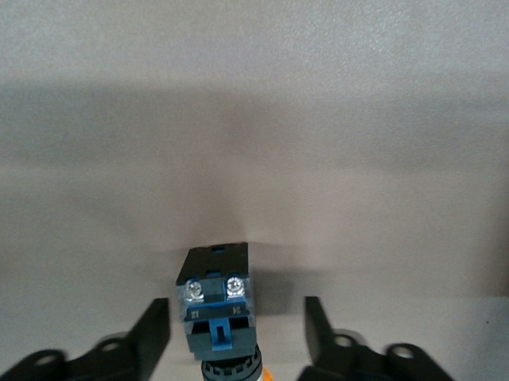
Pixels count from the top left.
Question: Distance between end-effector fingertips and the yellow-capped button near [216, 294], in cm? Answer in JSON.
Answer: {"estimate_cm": 4.5}

